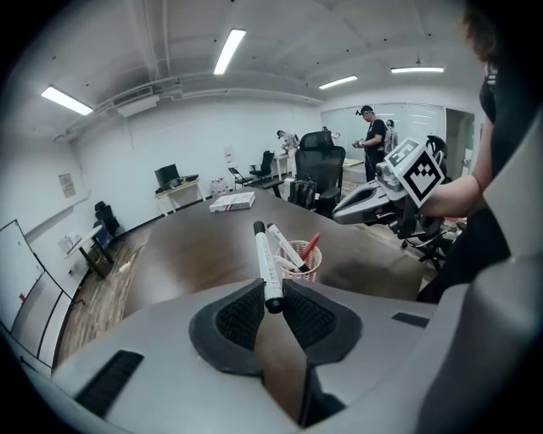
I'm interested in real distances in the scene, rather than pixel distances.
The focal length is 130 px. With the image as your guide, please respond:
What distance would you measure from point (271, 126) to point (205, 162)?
243.6 centimetres

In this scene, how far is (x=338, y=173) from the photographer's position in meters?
1.011

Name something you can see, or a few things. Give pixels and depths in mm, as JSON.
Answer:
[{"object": "marker", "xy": [265, 261], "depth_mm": 128}, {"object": "holder", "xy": [312, 272], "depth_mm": 203}]

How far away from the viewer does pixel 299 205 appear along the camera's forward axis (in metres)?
1.134

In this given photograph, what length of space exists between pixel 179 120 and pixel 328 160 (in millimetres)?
3823

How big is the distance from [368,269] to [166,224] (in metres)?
1.048

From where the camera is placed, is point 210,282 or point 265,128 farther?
point 265,128

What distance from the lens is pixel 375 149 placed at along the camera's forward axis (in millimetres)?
1489

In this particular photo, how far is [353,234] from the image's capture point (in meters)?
0.392

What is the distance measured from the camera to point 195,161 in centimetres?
302.5

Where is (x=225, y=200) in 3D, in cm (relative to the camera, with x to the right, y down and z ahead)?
(-30.1, -10.5, 78.6)

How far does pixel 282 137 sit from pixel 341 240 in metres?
4.504

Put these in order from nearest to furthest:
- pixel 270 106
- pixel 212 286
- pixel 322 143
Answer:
pixel 212 286 → pixel 322 143 → pixel 270 106

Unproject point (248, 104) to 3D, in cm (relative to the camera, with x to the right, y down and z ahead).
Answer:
(-74.7, -346.6, 316.0)

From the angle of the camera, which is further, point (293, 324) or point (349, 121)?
point (349, 121)

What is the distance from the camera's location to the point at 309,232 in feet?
1.454

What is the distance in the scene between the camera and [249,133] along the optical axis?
138.70 inches

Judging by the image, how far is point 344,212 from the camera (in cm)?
21.5
